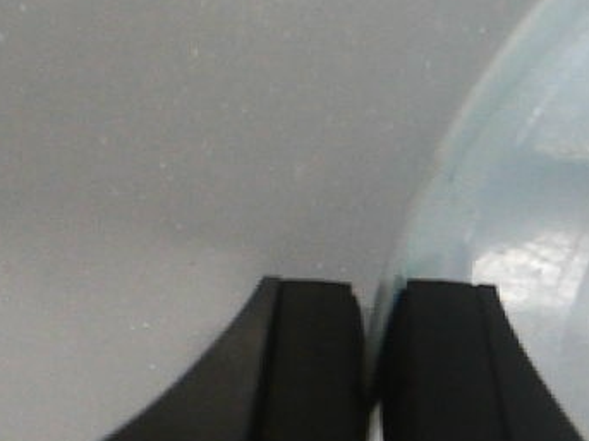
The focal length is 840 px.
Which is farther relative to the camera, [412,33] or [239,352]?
[412,33]

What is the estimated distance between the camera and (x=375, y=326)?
0.126m

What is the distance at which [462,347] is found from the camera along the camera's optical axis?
0.325 ft

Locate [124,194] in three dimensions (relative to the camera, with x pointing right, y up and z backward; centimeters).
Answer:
(-2.8, 0.4, -14.4)

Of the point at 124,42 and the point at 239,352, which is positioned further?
the point at 124,42

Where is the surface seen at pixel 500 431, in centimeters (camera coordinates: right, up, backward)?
(2.1, -2.1, -8.4)

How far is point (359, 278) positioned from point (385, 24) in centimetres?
4.3

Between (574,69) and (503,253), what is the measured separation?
0.105 feet

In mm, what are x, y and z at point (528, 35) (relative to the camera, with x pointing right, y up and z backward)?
(36, 29, -127)

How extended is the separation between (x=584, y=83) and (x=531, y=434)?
66 mm

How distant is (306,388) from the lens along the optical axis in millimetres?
93

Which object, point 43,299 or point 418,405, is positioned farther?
point 43,299

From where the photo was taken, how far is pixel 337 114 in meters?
0.135

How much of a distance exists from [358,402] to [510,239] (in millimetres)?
56

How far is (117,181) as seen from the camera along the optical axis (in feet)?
0.469

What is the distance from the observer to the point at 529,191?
0.134 metres

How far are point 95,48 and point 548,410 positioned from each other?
0.291 ft

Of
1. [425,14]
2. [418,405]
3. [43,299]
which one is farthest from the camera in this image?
[43,299]

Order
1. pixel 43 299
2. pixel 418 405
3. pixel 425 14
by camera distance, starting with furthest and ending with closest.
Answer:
1. pixel 43 299
2. pixel 425 14
3. pixel 418 405

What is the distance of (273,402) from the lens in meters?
0.090

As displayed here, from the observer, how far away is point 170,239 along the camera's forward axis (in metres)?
0.146

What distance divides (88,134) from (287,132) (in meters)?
0.032

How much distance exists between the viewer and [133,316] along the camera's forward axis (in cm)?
15.1
